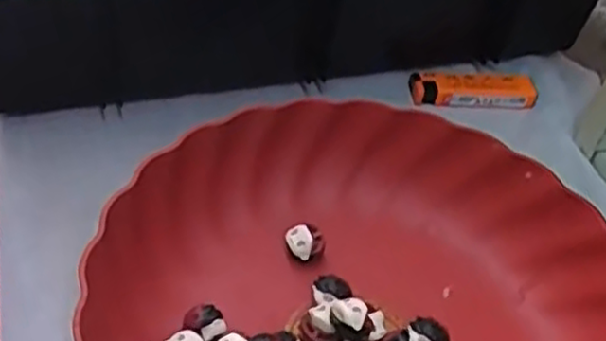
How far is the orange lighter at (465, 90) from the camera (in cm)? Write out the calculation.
Opposite edges: (408, 87), (537, 90)
Real size ~ 8.4 cm
Size in pixels = sqrt((537 - 408)**2 + (90 - 87)**2) = 129 px
Focal length ~ 740 px
Depth = focal length * real size / size in pixels = 740 * 8.4 / 129 = 48.2 cm
